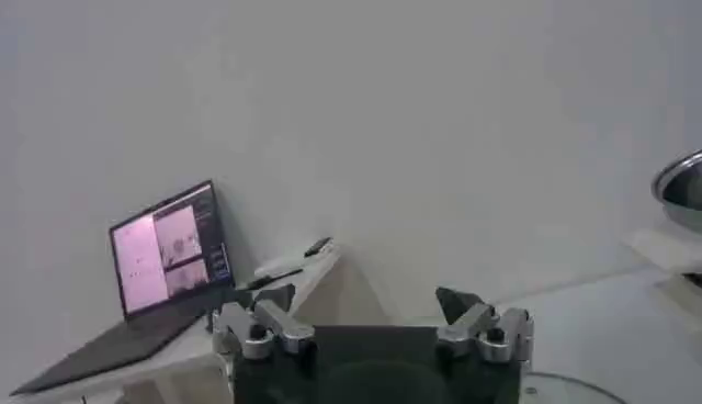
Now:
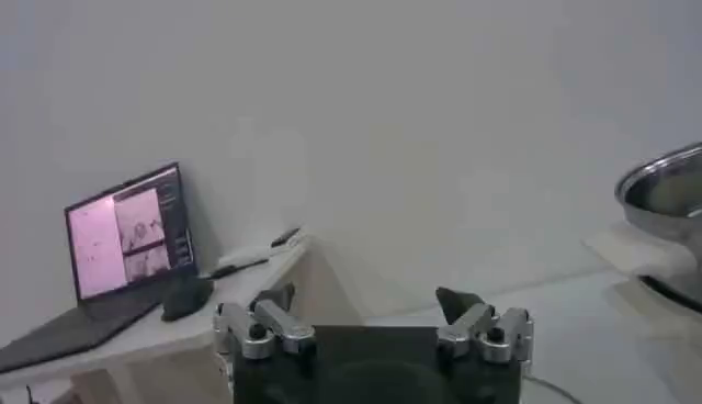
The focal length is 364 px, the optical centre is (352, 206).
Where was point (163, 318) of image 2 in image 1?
[207, 330]
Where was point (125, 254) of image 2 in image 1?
[166, 269]
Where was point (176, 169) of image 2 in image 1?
[210, 186]
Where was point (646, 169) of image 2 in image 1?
[684, 164]
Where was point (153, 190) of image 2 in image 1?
[189, 207]
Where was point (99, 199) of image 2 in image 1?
[140, 217]
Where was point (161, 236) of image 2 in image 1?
[199, 250]
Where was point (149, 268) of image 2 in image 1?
[189, 281]
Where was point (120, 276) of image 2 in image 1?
[162, 290]
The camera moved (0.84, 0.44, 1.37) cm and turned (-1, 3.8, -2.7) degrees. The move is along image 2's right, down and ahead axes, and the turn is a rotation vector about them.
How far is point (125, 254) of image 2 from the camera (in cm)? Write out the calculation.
Same point in image 1: (166, 269)
Lens distortion: small
With the camera's turn undone = (166, 269) rotated by (1, -3.8, 2.7) degrees = (132, 255)
Shift in x = 132 - 125 = 7 px, too small to triangulate
Estimated depth: about 81.6 cm
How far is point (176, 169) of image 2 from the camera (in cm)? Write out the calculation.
Same point in image 1: (210, 186)
Lens distortion: small
With the camera's turn undone = (210, 186) rotated by (1, -3.8, 2.7) degrees = (183, 172)
Shift in x = 183 - 176 = 7 px, too small to triangulate
Estimated depth: about 78.3 cm
